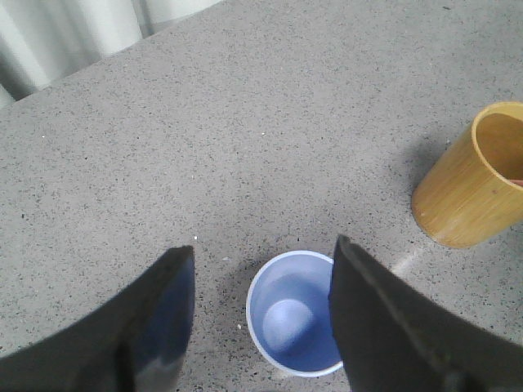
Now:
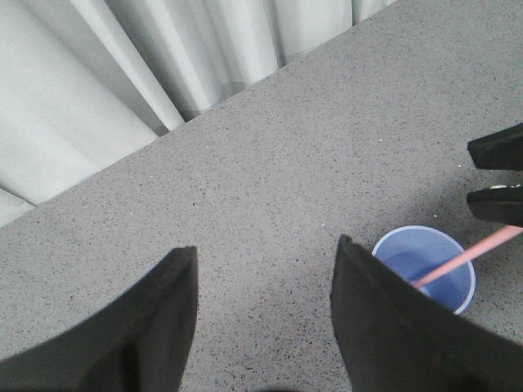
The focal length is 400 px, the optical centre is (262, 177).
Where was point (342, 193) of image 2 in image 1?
[219, 198]
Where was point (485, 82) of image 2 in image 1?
[368, 73]
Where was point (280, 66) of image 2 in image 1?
[145, 36]
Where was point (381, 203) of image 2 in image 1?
[262, 209]
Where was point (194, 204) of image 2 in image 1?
[24, 216]
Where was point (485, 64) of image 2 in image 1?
[368, 53]
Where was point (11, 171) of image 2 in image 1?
out of view
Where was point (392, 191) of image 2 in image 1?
[275, 194]
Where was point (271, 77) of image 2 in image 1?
[133, 48]
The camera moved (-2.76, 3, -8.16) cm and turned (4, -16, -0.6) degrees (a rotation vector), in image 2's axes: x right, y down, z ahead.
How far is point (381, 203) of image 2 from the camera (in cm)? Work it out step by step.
In image 1: (262, 209)
Lens distortion: small
Corrected for the turn = (262, 209) rotated by (-4, 16, 0.6) degrees = (377, 240)
Parallax in y = 240 - 203 = 37 px
Pixels from centre = 240 - 177 = 63 px
Depth = (focal length * move down - pixels from centre * move ahead) / parallax = (400 * 3 - 63 * (-8.16)) / 37 = (1200 - (-514.08)) / 37 = 1714.08 / 37 = 46.3 cm
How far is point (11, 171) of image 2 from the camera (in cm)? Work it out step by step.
In image 1: out of view, so can't triangulate
Depth ~ 52.5 cm
